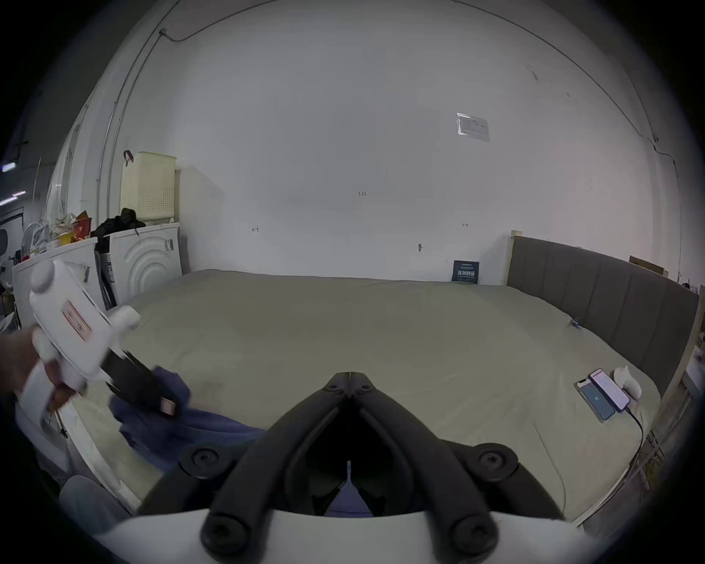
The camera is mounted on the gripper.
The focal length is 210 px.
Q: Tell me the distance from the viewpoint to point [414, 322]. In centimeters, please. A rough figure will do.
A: 63
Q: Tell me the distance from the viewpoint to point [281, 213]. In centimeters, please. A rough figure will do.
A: 112
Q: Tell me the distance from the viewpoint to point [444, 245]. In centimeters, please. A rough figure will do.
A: 112
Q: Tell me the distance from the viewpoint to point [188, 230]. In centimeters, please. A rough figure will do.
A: 118
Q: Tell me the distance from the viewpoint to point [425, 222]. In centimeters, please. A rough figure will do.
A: 109
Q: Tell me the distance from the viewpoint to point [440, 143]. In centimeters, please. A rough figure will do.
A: 95
